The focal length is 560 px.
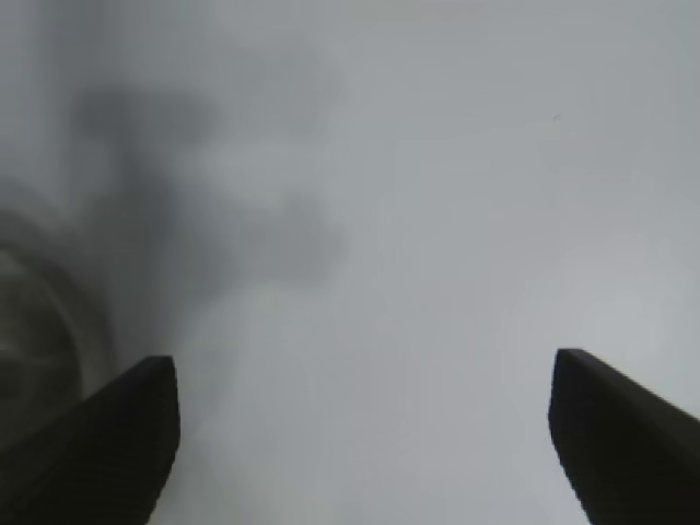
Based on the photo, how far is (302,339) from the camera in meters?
0.397

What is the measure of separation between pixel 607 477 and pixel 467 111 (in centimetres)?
32.1

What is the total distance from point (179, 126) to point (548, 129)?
0.260 m

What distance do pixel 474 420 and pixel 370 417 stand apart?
71mm

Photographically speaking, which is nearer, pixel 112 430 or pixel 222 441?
pixel 112 430

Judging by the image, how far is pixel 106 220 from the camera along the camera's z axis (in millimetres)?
414

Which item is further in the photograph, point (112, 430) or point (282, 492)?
point (282, 492)

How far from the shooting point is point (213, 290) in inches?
15.94

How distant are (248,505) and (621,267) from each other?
0.303 m

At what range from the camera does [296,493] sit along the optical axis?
1.290 ft

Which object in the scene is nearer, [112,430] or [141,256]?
[112,430]

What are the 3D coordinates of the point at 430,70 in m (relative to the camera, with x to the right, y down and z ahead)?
(0.053, -0.125, 0.392)

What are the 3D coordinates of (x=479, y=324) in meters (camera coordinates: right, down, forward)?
(0.086, 0.051, 0.384)

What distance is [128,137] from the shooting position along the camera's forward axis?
1.359ft

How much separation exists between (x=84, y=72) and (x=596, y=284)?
395 millimetres

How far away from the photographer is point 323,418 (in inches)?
15.50

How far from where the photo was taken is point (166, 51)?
16.25 inches

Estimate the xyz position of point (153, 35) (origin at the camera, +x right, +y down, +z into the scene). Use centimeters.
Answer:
(-14.6, -15.7, 41.4)

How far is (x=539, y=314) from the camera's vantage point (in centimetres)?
38.0

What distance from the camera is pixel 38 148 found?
0.421m

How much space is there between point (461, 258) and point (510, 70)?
133 millimetres
